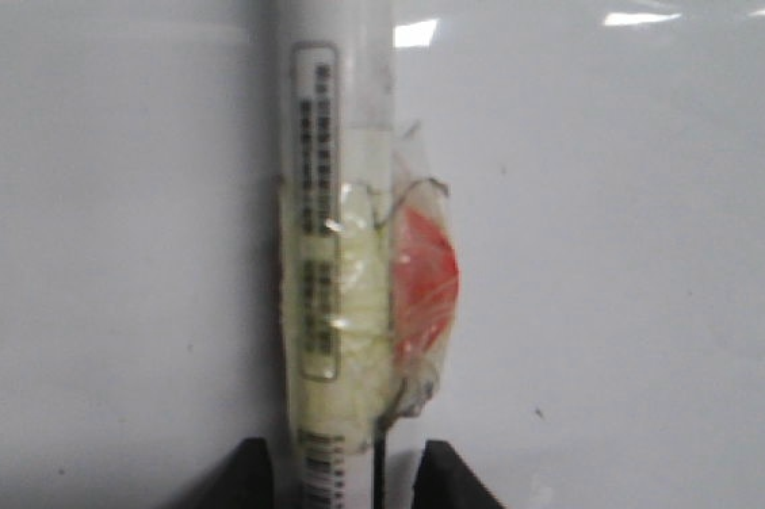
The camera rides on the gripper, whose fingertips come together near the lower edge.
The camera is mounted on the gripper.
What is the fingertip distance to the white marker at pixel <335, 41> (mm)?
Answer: 74 mm in a straight line.
